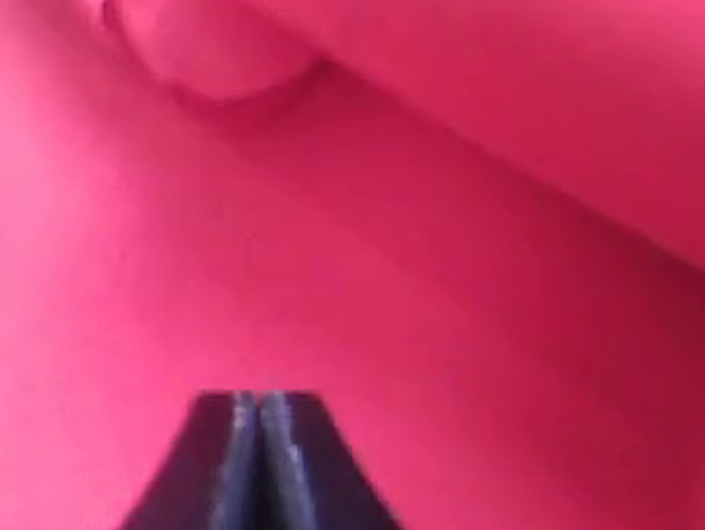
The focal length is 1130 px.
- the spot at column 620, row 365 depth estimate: 179 millimetres
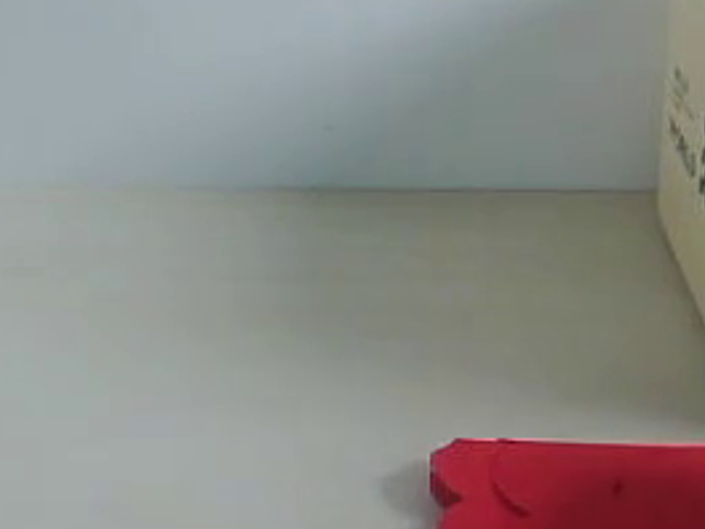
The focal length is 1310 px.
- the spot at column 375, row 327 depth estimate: 567 millimetres
